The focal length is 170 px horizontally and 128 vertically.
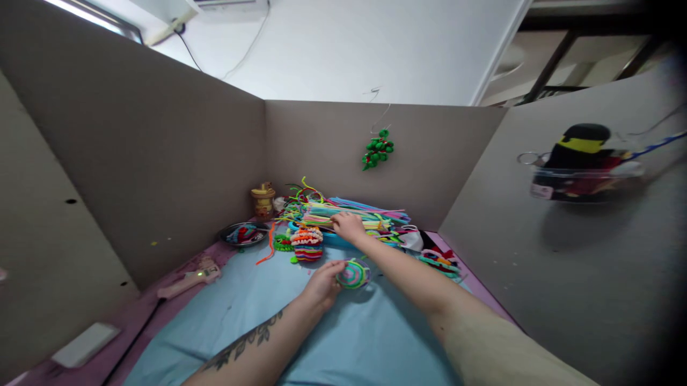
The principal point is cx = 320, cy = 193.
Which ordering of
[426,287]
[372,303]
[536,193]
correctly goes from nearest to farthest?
[426,287], [536,193], [372,303]

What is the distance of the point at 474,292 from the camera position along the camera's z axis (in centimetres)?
44.9

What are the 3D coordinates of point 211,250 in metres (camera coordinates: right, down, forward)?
(-0.324, 0.226, 0.500)

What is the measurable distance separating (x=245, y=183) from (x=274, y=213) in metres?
0.204

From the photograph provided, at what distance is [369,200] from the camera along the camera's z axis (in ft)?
2.696

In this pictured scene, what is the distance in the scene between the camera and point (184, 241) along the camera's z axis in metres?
0.575

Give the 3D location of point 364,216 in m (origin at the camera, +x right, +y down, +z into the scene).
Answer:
(0.157, 0.113, 0.615)

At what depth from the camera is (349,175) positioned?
30.85 inches

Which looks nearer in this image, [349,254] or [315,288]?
[315,288]

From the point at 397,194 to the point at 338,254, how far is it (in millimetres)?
467

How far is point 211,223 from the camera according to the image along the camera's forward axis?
0.621 meters

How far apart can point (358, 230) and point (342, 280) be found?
154mm

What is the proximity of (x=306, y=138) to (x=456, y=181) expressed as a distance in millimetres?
695

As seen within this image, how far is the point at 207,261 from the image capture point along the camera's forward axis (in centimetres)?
43.8

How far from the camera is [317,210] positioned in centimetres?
57.1

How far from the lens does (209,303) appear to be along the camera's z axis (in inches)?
13.69

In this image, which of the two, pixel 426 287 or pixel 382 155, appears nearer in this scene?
pixel 426 287

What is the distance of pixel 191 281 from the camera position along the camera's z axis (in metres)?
0.374

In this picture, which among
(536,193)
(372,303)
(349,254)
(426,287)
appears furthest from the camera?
(349,254)

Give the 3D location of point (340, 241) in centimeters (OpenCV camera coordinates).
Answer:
(6.7, 22.8, 60.1)

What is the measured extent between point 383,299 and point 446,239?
450mm

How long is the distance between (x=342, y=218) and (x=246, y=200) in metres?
0.448
